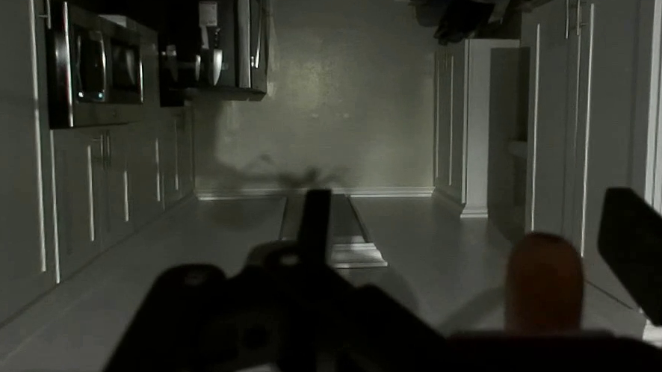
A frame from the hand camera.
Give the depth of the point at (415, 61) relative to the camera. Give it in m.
It's roughly 3.849 metres from the lens.
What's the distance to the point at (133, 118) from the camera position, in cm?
Estimated at 230.0 centimetres.
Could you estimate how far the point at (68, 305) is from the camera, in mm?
1830 millimetres, roughly.
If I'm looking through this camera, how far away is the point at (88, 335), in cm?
Somewhere near 159.9 centimetres.
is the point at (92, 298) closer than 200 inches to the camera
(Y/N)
Y
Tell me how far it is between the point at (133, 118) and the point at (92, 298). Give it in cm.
That's roughly 76.4 centimetres.
